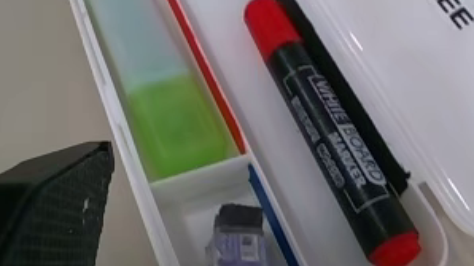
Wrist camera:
The distance of the lime-green highlighter at column 178, row 129 from the red marker at column 379, row 222 is about 8 cm.
